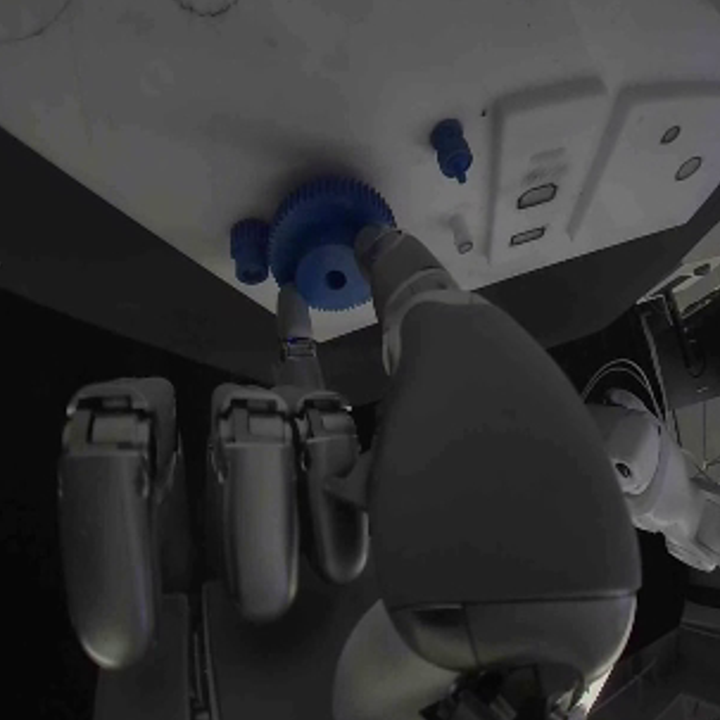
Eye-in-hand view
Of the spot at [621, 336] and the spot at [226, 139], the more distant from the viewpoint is the spot at [621, 336].
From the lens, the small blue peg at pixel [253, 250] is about 14.2 cm away.
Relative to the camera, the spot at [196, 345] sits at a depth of 26.4 cm.
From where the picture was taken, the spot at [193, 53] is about 7.2 cm away.
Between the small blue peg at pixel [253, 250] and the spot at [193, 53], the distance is 7.7 cm.
